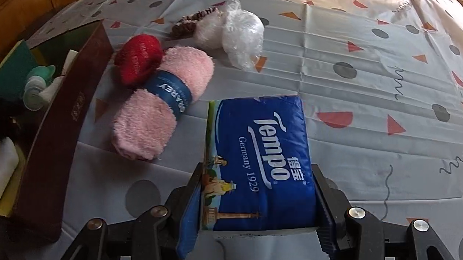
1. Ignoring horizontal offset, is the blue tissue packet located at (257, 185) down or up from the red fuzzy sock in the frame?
Down
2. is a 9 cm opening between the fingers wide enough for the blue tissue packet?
Yes
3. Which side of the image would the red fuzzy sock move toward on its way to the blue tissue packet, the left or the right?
Right
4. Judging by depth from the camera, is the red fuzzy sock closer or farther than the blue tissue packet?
Farther
